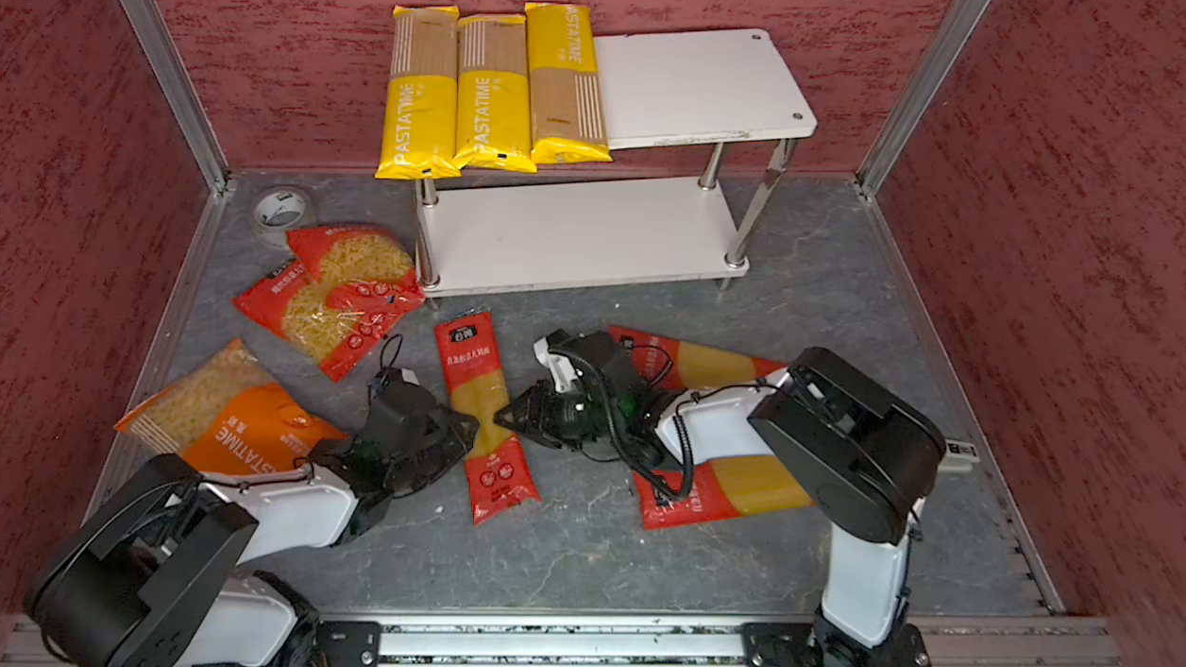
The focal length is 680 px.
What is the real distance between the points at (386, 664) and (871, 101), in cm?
109.5
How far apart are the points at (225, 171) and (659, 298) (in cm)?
81.0
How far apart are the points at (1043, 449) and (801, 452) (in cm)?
59.9
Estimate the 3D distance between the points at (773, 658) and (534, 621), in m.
0.27
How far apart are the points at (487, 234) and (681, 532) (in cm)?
49.5
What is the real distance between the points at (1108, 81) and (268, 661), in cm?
107.7
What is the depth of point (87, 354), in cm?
89.8
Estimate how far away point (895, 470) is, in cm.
50.2
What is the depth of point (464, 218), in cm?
110.2
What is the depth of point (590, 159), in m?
0.75
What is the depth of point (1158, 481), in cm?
71.3
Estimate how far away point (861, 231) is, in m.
1.17
